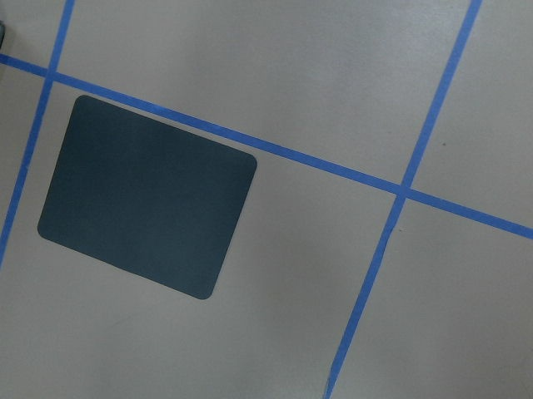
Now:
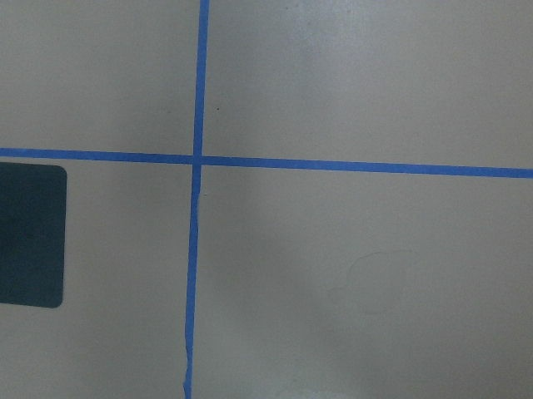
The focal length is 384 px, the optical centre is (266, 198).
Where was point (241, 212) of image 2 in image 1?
[434, 260]
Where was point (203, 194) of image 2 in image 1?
[398, 229]
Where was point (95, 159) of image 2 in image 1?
[292, 158]
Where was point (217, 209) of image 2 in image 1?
[408, 249]
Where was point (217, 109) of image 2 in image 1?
[444, 144]
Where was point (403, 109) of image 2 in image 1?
out of view
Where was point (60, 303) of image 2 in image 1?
[208, 297]
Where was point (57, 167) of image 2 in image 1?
[247, 155]
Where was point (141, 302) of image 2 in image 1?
[294, 319]
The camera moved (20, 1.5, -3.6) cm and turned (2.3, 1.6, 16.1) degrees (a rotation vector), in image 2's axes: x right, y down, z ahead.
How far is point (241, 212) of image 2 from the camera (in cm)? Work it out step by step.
Match in image 1: (434, 260)
Lens distortion: small
Corrected for the turn = (434, 260) rotated by (-2.3, -1.6, -16.1) degrees = (435, 228)
Parallax in x = 435 − 241 = 194 px
Pixels from centre = 435 − 266 = 169 px
Depth = (focal length × move right − pixels from centre × move ahead) ÷ parallax = (384 × 20 − 169 × (-3.6)) ÷ 194 = (7680 − (-608.4)) ÷ 194 = 8288.4 ÷ 194 = 42.7 cm
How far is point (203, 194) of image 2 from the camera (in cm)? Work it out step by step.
Match in image 1: (398, 229)
Lens distortion: small
Corrected for the turn = (398, 229) rotated by (-2.3, -1.6, -16.1) degrees = (392, 208)
Parallax in x = 392 − 203 = 189 px
Pixels from centre = 392 − 266 = 126 px
Depth = (focal length × move right − pixels from centre × move ahead) ÷ parallax = (384 × 20 − 126 × (-3.6)) ÷ 189 = (7680 − (-453.6)) ÷ 189 = 8133.6 ÷ 189 = 43.0 cm
